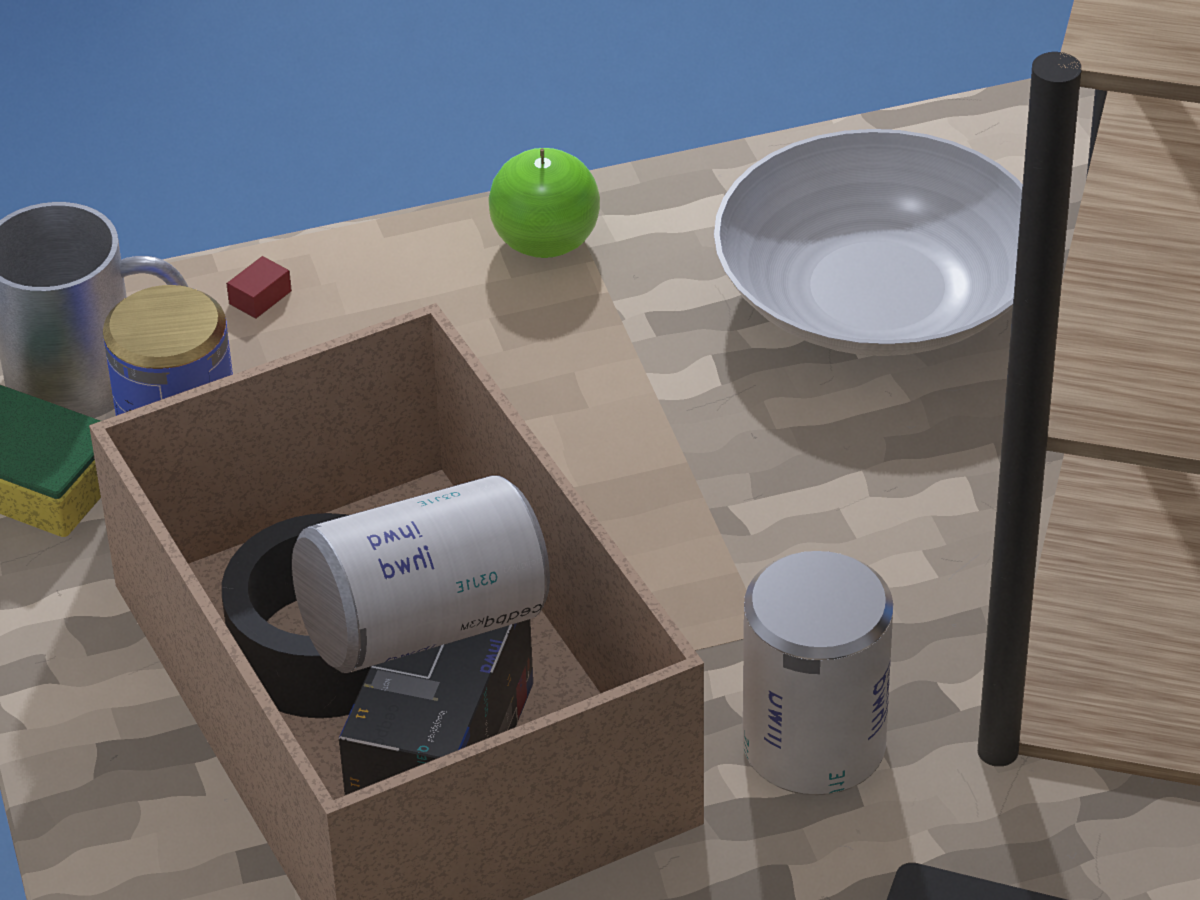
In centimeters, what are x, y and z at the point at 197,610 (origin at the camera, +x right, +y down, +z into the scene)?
(-19.9, 7.9, 175.8)

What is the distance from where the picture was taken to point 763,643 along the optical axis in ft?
5.729

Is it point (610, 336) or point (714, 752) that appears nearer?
point (714, 752)

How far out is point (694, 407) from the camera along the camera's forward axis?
2.022m

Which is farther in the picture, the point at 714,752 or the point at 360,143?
the point at 360,143

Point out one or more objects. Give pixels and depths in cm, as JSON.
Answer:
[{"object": "bowl", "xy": [873, 240], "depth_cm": 211.8}, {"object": "can", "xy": [420, 573], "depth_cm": 172.1}]

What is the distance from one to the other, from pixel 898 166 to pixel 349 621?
57.6 cm

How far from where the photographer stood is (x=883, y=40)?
3493mm

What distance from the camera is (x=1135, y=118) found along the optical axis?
72.54 inches

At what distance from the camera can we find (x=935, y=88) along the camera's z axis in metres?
3.436

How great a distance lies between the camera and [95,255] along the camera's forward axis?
6.641ft

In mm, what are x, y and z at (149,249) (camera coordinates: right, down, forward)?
(-417, -186, 3287)

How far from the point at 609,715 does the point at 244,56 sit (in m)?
1.896

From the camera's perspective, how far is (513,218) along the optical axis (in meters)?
2.082

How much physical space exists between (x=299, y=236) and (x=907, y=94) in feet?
4.579

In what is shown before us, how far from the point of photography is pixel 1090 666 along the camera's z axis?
1.859 metres

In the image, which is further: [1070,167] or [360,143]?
[360,143]

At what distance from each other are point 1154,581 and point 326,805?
501 mm
